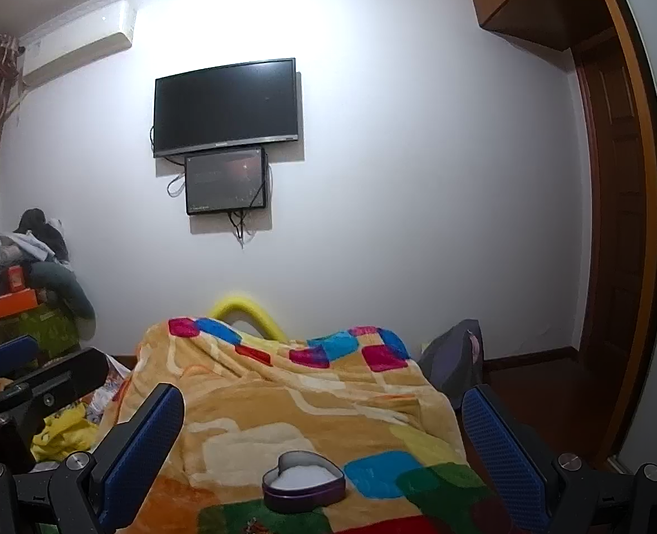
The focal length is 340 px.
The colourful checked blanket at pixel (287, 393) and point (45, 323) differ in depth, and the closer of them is the colourful checked blanket at pixel (287, 393).
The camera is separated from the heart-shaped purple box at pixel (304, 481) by 0.37 meters.
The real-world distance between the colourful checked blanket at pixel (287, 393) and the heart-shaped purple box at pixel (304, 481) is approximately 0.24 meters.
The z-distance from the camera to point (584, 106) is 1.51 meters.
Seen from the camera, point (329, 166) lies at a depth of 1.62 meters.
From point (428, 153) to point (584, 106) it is 1.17 meters.
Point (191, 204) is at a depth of 1.53 meters.
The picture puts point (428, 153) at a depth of 1.63 meters.
